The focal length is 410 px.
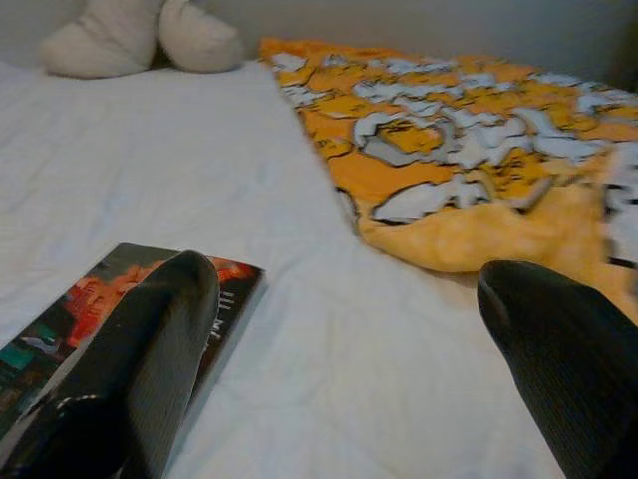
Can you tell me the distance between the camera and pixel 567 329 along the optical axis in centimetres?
6.9

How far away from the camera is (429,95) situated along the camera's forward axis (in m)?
0.824

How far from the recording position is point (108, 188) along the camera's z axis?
482 mm

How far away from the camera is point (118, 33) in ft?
3.007

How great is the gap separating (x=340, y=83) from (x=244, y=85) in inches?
8.28

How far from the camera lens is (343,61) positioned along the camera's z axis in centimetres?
105.6

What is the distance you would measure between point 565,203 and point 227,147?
44.5 centimetres

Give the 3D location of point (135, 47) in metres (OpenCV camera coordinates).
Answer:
(-0.428, -0.443, 0.939)

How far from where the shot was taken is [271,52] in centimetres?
110.3

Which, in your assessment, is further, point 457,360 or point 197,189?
point 197,189

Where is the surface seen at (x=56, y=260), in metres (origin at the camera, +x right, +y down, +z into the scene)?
(-0.234, 0.021, 0.361)

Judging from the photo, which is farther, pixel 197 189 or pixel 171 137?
pixel 171 137

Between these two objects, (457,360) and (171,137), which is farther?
(171,137)

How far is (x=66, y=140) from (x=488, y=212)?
0.592m

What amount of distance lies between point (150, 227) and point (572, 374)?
410 millimetres

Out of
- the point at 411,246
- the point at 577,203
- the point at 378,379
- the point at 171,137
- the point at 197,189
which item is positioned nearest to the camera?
the point at 378,379

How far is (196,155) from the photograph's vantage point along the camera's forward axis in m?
0.570

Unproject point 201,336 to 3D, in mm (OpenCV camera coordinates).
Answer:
(-27, 23, 92)

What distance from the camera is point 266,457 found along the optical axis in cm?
23.1

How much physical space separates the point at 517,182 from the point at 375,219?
19.1 centimetres

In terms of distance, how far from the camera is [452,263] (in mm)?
341

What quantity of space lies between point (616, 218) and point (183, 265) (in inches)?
12.99

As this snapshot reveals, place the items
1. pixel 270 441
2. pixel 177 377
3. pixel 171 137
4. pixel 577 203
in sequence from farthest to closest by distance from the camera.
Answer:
1. pixel 171 137
2. pixel 577 203
3. pixel 270 441
4. pixel 177 377
